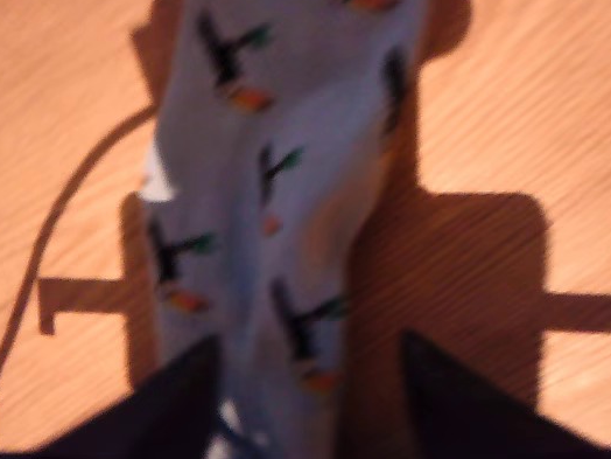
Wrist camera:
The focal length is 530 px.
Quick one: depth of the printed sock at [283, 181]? roughly 13.5 cm
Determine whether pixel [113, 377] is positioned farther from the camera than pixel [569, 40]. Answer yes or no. yes
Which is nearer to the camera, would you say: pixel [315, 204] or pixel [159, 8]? pixel [315, 204]
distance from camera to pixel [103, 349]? roughly 17.0 cm
